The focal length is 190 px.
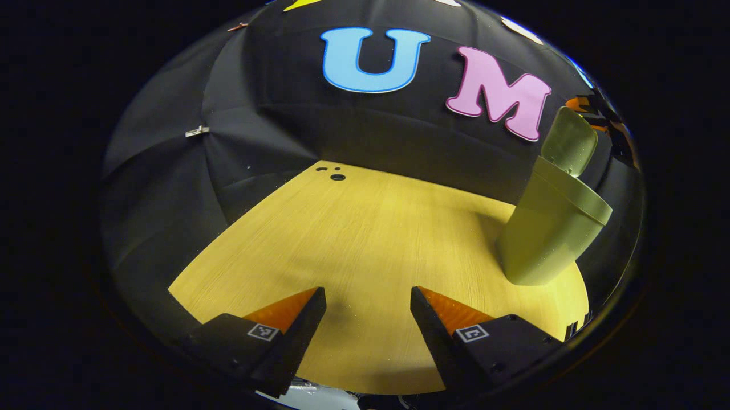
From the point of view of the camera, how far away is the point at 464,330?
0.219ft

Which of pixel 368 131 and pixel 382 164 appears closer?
pixel 368 131

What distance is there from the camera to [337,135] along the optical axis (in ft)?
1.948

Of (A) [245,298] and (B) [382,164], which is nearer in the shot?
(A) [245,298]

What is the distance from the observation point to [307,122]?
568 millimetres

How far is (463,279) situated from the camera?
312mm

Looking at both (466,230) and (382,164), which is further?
(382,164)

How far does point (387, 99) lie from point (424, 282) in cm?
56.0

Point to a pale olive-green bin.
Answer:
[548, 233]

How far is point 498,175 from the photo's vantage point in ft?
1.763

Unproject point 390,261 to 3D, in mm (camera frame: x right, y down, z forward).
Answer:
(48, 113, 344)

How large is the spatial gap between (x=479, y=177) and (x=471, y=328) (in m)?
0.655

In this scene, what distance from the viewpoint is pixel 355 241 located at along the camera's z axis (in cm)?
38.0

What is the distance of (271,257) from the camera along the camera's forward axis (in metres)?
0.306

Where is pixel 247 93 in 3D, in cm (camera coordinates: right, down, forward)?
(-45.9, -51.5, 45.0)

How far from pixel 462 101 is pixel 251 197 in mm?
886

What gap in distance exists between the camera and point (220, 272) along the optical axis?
0.242m

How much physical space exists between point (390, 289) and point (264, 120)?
0.758 metres
